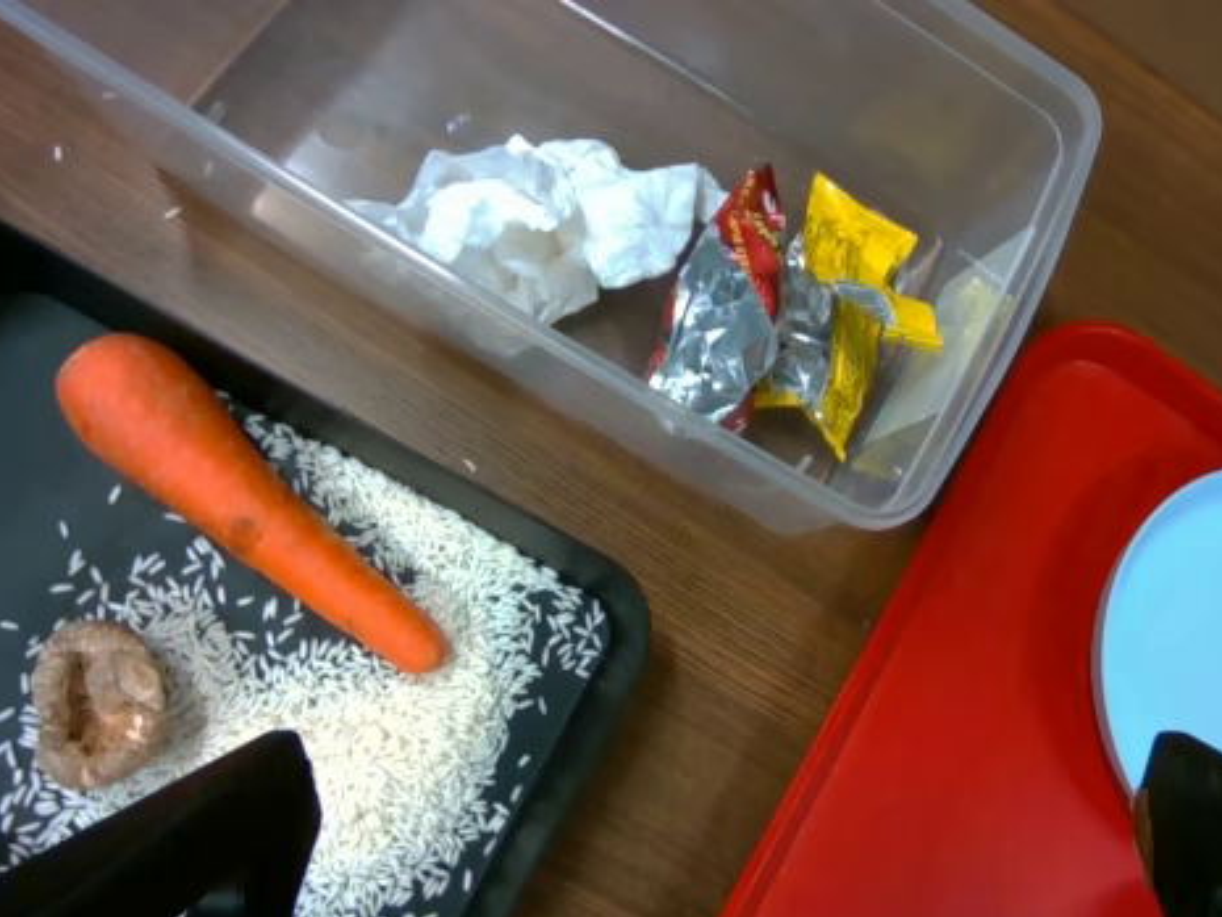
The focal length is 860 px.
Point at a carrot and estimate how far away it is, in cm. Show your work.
Pixel: (151, 421)
Opposite edges: (80, 348), (397, 665)
Span in pixels = √((397 − 80)² + (665 − 348)²) = 448 px
True span ≈ 14.0 cm
Depth = focal length × true span ÷ span in pixels = 860 × 14.0 ÷ 448 = 26.9 cm
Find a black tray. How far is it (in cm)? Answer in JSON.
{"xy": [1, 303], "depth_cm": 29.4}
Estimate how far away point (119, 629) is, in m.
0.26
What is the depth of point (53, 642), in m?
0.26
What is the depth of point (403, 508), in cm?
30.6
